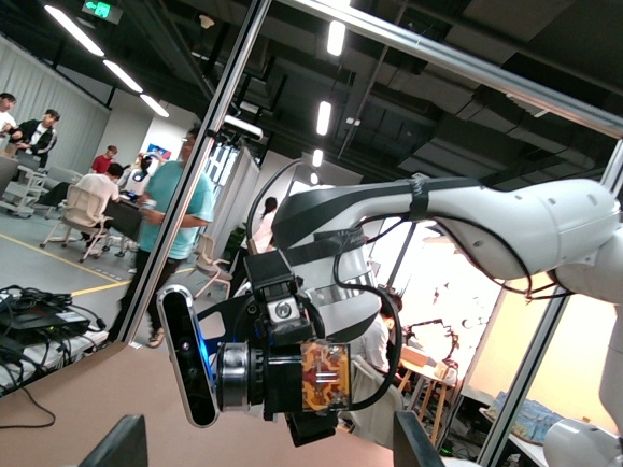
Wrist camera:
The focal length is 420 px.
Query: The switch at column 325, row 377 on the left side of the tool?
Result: nope
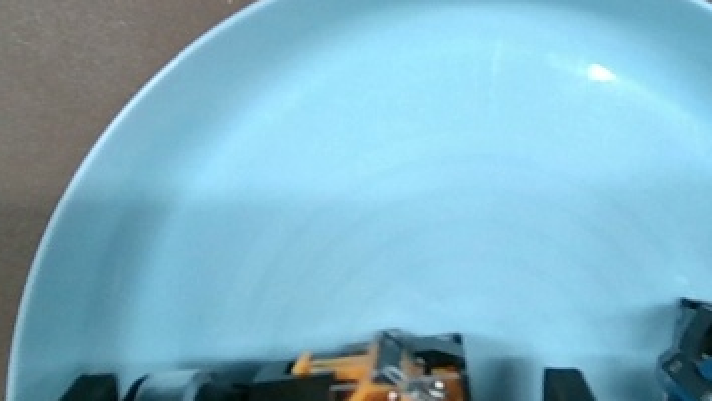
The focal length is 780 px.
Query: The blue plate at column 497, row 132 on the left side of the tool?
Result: nope
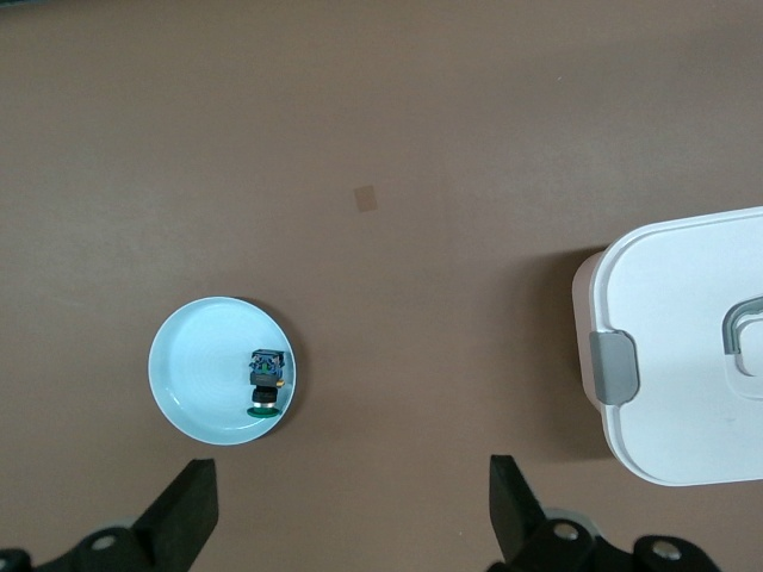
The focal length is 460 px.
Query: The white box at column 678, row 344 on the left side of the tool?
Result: nope
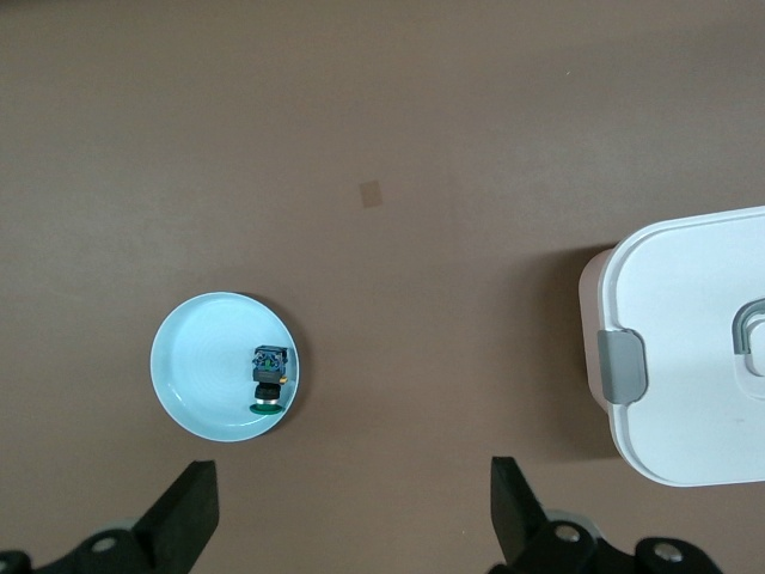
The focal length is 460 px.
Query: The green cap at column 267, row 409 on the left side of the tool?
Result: yep
